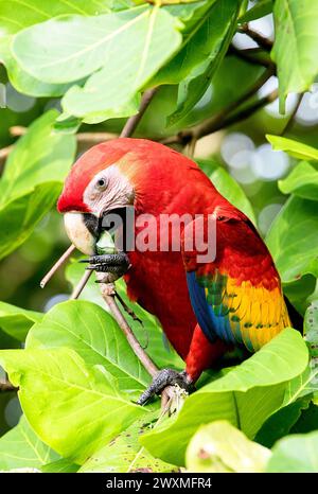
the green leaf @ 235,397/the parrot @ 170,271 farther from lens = The parrot
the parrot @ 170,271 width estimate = 0.16 m
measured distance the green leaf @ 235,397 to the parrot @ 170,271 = 0.34 m
